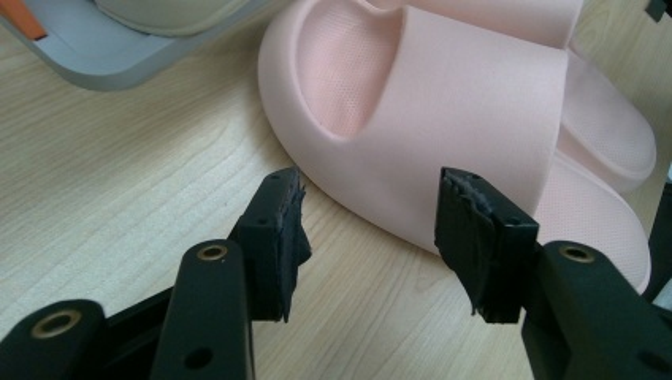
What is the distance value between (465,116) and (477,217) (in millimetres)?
74

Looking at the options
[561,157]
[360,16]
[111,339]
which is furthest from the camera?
[561,157]

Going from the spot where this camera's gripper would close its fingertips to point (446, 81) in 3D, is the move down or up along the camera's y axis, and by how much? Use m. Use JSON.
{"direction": "up", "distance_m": 0.048}

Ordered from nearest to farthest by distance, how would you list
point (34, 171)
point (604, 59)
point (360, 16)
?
point (34, 171) → point (360, 16) → point (604, 59)

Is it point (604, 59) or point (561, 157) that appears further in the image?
point (604, 59)

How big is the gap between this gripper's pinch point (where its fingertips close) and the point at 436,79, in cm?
6.8

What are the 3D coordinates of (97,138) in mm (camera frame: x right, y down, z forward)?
(-106, -23, 152)

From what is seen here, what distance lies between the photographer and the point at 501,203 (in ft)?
0.269

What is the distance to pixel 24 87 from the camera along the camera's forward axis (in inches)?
5.85

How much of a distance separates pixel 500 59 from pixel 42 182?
0.659 feet

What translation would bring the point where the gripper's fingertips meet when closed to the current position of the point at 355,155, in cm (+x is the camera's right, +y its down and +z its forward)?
(-0.1, -1.7, 3.9)

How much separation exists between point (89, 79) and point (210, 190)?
71 mm

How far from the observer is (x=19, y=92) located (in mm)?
147

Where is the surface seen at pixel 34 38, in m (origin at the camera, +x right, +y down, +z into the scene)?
(-0.128, -0.064, 0.145)

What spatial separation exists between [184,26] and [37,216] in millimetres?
103

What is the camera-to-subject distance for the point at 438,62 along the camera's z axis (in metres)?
0.148

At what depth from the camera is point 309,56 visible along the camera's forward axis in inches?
6.73

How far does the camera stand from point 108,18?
162 millimetres

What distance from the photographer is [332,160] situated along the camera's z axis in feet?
0.512

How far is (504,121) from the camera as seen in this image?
0.142m

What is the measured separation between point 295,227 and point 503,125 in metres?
0.100

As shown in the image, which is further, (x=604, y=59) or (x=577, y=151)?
(x=604, y=59)

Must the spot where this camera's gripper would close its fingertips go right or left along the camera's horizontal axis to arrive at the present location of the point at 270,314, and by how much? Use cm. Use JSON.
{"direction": "left", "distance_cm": 2.5}

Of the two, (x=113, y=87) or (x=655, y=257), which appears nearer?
(x=113, y=87)

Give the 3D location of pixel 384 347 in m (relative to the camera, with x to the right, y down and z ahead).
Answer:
(0.023, 0.075, 0.164)

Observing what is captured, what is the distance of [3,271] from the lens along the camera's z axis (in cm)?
12.6

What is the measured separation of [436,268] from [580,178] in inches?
5.00
